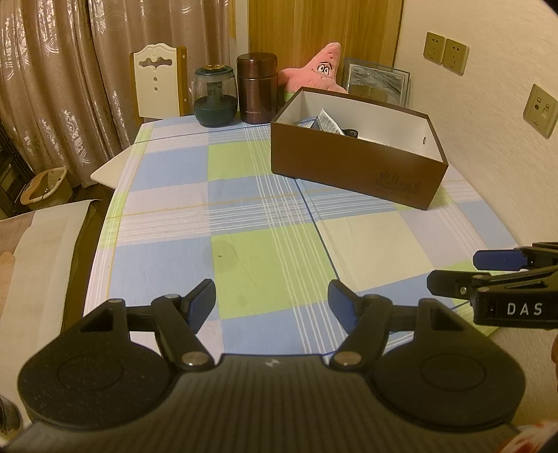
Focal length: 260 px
What's the range from the camera to the spot at <359, 73>?

69.5cm

The spot at <438, 212> vs the spot at <183, 70>: is the first one nearer the camera?

yes

Nearer to camera: the spot at <61, 189>, or the spot at <276, 194>?

the spot at <276, 194>

Okay, the spot at <90, 86> versus the spot at <258, 302>: which one's closer to the camera?

the spot at <258, 302>

